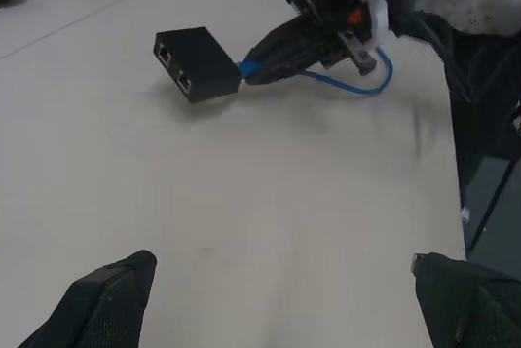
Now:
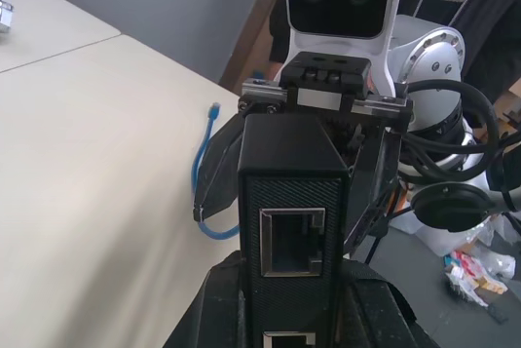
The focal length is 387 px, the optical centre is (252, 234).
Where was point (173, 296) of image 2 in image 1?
[212, 208]
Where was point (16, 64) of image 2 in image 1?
[67, 20]
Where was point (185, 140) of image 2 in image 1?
hidden
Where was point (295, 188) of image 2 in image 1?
moved
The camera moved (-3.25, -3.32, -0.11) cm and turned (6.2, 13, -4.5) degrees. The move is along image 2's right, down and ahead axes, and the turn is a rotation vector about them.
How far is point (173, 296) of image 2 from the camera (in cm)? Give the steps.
Match in image 1: (212, 208)
Lens distortion: small
Corrected for the turn = (212, 208) rotated by (-6.2, -13, 4.5) degrees = (120, 243)
Shift in x = 120 − 173 = -53 px
Pixels from centre = 120 − 252 = -132 px
Depth = (focal length × move right − pixels from centre × move ahead) ÷ shift = (387 × (-3.25) − (-132) × (-0.11)) ÷ (-53) = (-1257.75 − 14.52) ÷ (-53) = -1272.27 ÷ (-53) = 24.0 cm
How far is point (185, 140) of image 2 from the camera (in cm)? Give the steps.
Match in image 1: hidden, so can't triangulate
Estimated depth ≈ 39.0 cm
